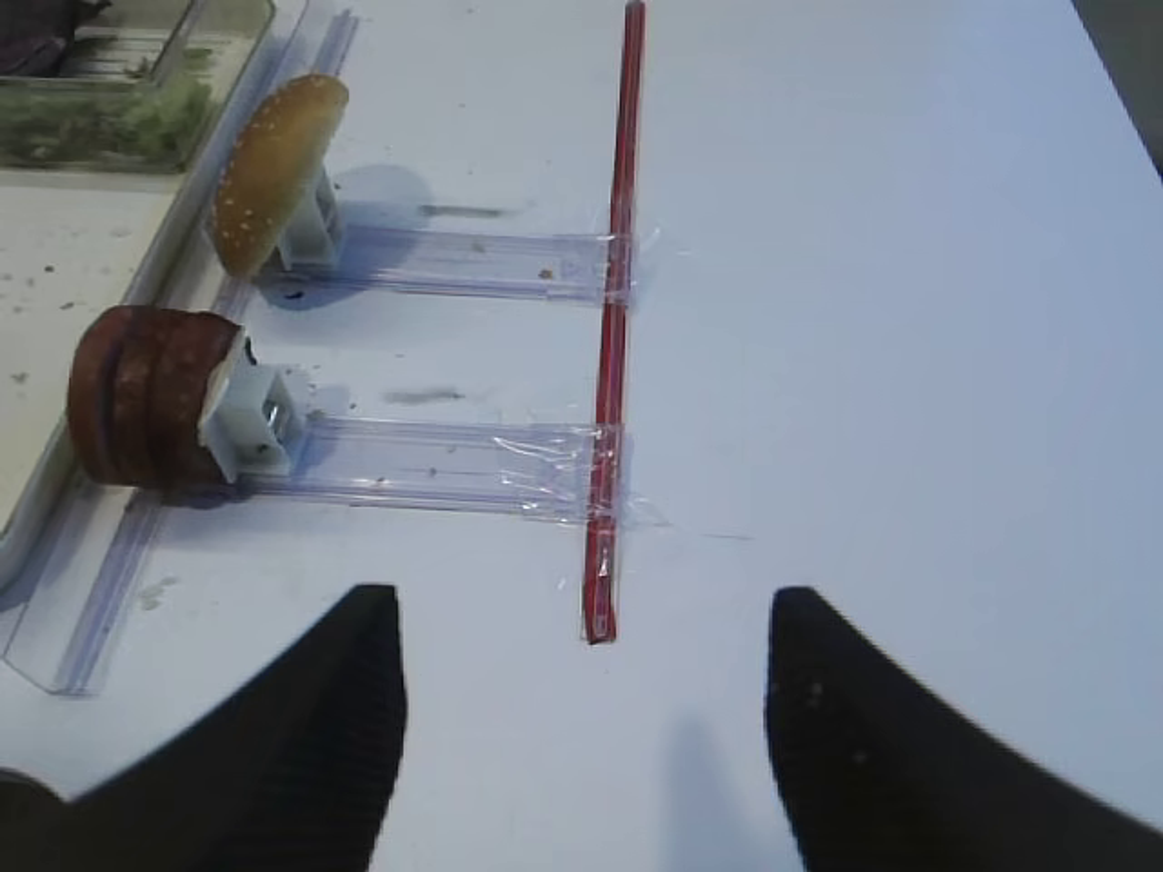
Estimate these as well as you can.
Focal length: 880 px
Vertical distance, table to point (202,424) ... 1.9 in
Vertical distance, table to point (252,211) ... 2.4 in
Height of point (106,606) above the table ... 0.0 in
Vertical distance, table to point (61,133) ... 0.9 in
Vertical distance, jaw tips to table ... 6.8 in
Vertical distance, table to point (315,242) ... 0.7 in
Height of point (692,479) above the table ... 0.0 in
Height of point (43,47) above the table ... 1.4 in
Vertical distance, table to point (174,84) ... 1.5 in
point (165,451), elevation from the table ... 1.6 in
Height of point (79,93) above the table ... 1.7 in
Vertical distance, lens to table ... 11.3 in
